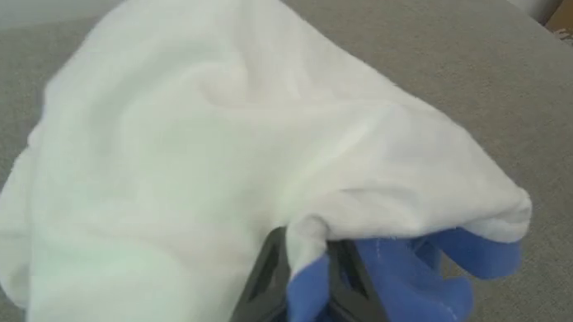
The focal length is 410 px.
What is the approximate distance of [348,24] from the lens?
0.394 metres

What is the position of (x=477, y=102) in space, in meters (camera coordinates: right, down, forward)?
(0.168, -0.052, 0.348)

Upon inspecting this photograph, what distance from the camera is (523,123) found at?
13.49 inches

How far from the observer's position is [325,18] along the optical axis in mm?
393

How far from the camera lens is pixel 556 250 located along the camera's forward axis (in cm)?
25.7

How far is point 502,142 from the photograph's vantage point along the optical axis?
1.043 feet

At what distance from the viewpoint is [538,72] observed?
419 mm

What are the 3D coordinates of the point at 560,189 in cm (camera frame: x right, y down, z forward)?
(21.2, 2.1, 29.6)

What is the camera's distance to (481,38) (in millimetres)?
442

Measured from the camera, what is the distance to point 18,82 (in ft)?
0.884

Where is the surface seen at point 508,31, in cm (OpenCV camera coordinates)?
(26.6, -15.7, 47.3)

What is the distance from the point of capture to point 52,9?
43.3 centimetres
